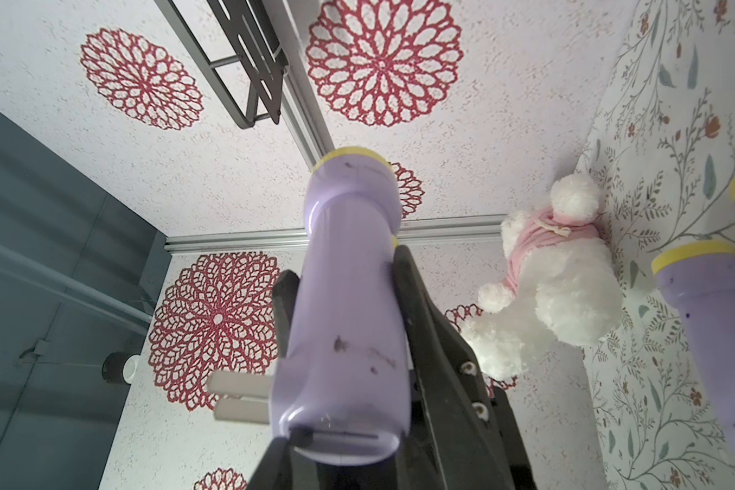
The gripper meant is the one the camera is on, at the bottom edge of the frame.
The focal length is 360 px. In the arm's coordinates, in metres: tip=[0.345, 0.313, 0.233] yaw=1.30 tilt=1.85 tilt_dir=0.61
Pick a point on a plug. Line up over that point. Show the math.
Plug: at (342, 434)
Going straight down, the gripper lands at: (352, 461)
Offset right in the image ≈ -0.009 m
Offset up in the image ≈ -0.009 m (measured parallel to the ground, though from here the point appears above the landing spot)
Image right, in the arm's axes = (cos(yaw), sin(yaw)) = (cos(1.30), sin(1.30)) = (0.267, 0.964)
Image up, in the arm's axes = (-sin(yaw), cos(yaw)) = (-0.964, 0.267)
Move = offset right × image right + offset up × image up = -0.009 × (0.267, 0.964) + (-0.009) × (-0.964, 0.267) = (0.006, -0.011) m
Target = tip + move = (0.345, 0.313) + (0.006, -0.011) = (0.351, 0.302) m
Distance to move = √(0.006² + (-0.011)²) = 0.013 m
Lined up to begin with (within 0.02 m)? 0.013 < 0.02, so yes
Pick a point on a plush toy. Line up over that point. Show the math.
Plush toy: at (556, 296)
Going straight down, the gripper lands at: (352, 461)
Offset right in the image ≈ 0.310 m
Offset up in the image ≈ -0.063 m (measured parallel to the ground, though from here the point appears above the landing spot)
Image right, in the arm's axes = (cos(yaw), sin(yaw)) = (cos(1.30), sin(1.30)) = (0.267, 0.964)
Image up, in the arm's axes = (-sin(yaw), cos(yaw)) = (-0.964, 0.267)
Move = offset right × image right + offset up × image up = 0.310 × (0.267, 0.964) + (-0.063) × (-0.964, 0.267) = (0.144, 0.282) m
Target = tip + move = (0.345, 0.313) + (0.144, 0.282) = (0.489, 0.595) m
Distance to move = √(0.144² + 0.282²) = 0.317 m
Lined up to begin with (within 0.02 m)? 0.317 ≥ 0.02, so no
